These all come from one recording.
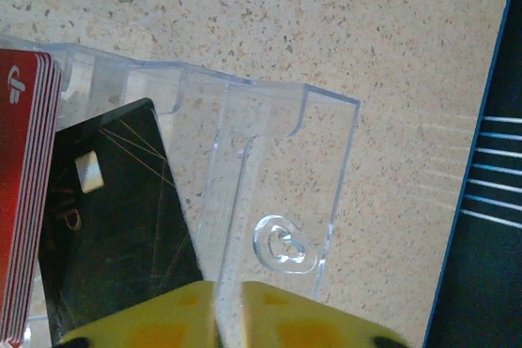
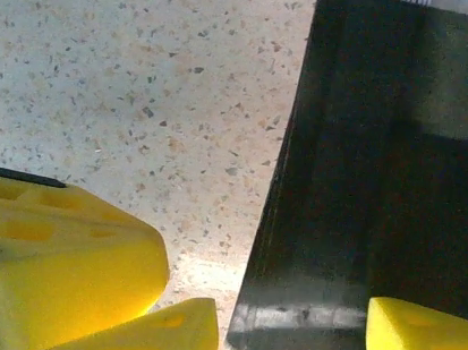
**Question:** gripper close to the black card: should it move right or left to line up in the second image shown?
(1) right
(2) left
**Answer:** (1)

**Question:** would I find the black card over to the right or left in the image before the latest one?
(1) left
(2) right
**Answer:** (1)

